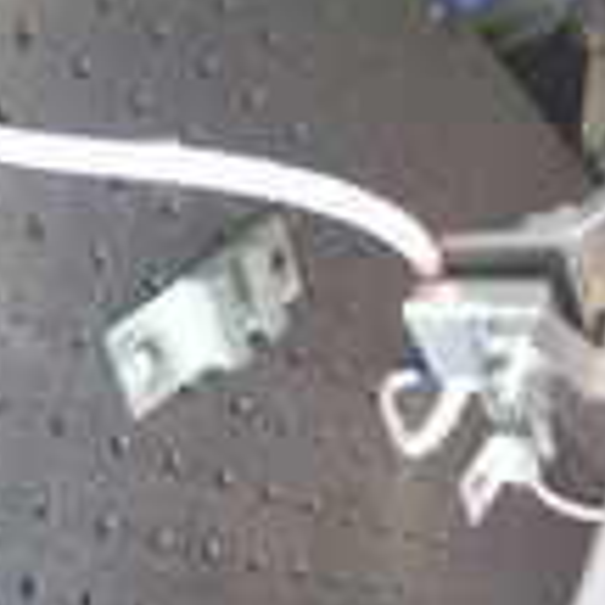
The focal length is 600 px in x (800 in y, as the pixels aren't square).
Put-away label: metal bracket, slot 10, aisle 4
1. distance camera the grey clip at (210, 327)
Around 23.2 cm
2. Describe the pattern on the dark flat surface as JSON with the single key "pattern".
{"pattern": "regular rows of small round holes"}
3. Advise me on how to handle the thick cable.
Hold it gently and avoid bending it sharply or pinching it hard.
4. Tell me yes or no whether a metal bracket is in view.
Yes, a metal bracket is in view.
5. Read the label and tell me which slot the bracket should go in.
The bracket should go in slot 10.
